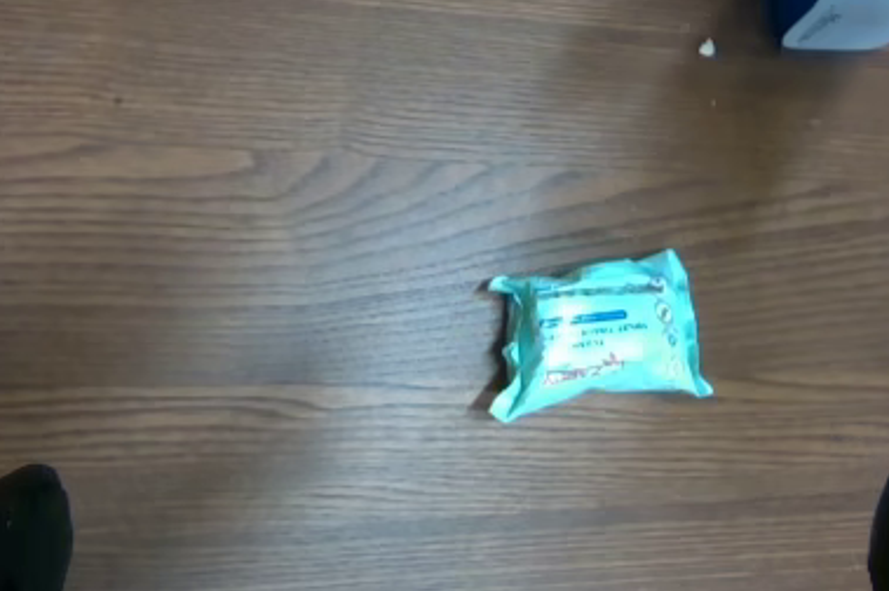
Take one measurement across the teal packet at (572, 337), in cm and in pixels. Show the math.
True size ≈ 10.5 cm
Endpoints: (504, 346), (695, 323)
Size in pixels = √((695 − 504)² + (346 − 323)²) = 192 px
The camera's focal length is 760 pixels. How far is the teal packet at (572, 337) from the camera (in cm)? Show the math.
Distance from the camera = focal length × true size ÷ size in pixels = 760 × 10.5 ÷ 192 = 41.6 cm
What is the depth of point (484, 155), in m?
0.439
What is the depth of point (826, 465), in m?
0.462
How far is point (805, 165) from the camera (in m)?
0.489
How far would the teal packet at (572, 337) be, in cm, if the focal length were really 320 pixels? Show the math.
Distance from the camera = focal length × true size ÷ size in pixels = 320 × 10.5 ÷ 192 = 17.5 cm
